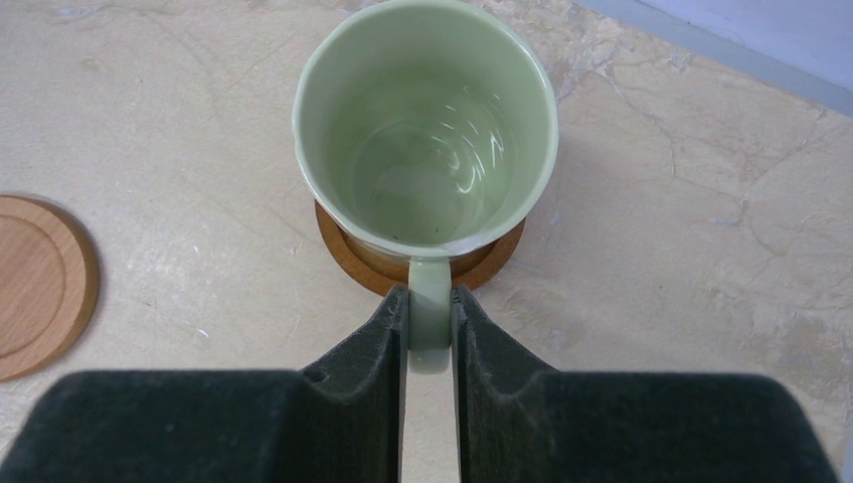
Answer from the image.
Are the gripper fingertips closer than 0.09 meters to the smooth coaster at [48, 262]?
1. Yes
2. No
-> 2
